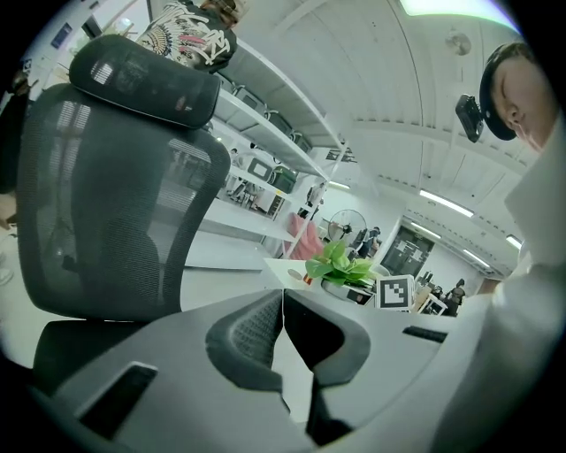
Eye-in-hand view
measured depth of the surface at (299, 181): 6 feet
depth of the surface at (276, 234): 5 feet
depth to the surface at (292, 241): 6 feet
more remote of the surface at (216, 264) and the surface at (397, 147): the surface at (397, 147)
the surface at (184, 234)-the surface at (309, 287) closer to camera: the surface at (184, 234)
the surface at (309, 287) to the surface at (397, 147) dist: 10 feet
